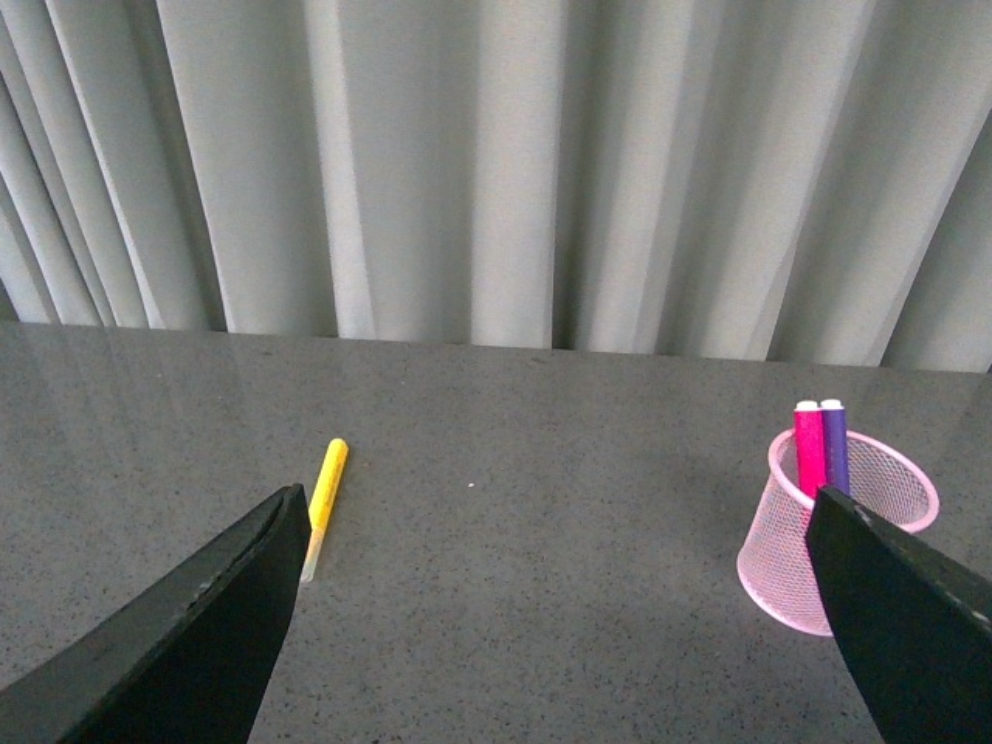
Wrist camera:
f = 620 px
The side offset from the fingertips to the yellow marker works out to 133mm to the left.
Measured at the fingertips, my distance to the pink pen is 299mm.
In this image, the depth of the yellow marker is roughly 440mm.
